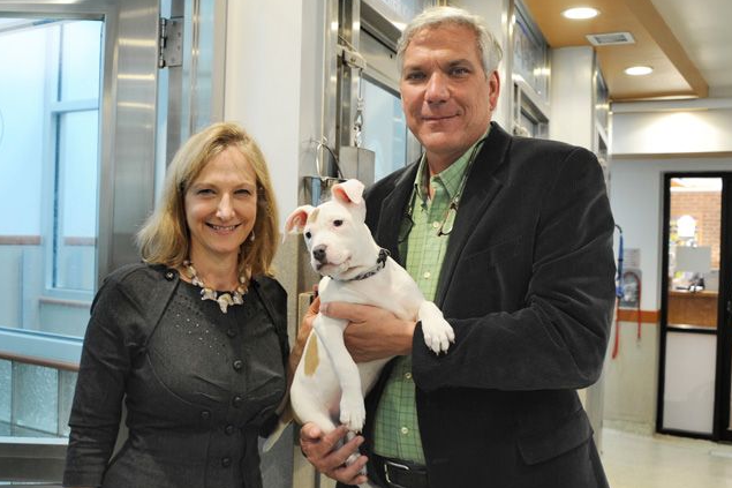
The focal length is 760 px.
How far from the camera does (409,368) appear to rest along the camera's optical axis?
1478 mm

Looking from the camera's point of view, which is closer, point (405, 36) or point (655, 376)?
point (405, 36)

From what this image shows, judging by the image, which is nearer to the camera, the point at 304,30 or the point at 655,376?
the point at 304,30

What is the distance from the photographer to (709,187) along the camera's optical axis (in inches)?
287

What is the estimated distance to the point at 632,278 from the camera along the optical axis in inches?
290

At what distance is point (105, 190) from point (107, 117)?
0.20 meters

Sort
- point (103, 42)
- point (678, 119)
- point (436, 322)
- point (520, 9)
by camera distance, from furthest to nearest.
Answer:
1. point (678, 119)
2. point (520, 9)
3. point (103, 42)
4. point (436, 322)

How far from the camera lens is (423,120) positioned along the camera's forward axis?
4.89 feet

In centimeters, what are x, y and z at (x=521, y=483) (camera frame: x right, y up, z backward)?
(27, -42, -135)

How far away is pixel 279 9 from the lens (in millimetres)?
2121

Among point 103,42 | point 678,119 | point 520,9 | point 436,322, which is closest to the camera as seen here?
point 436,322

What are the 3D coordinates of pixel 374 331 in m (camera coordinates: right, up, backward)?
(0.01, -0.16, -1.38)

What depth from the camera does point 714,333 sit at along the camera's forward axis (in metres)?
7.20

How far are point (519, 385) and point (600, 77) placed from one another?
486cm

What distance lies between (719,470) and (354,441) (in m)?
5.68

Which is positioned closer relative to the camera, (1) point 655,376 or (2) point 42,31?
(2) point 42,31

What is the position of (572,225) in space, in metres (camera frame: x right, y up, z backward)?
(0.36, 0.03, -1.34)

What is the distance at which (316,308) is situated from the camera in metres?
1.65

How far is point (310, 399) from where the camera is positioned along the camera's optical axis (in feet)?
4.92

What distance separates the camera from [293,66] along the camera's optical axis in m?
2.10

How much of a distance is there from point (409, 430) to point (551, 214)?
0.49 meters

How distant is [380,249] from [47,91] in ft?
4.01

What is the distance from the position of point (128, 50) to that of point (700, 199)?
6.49m
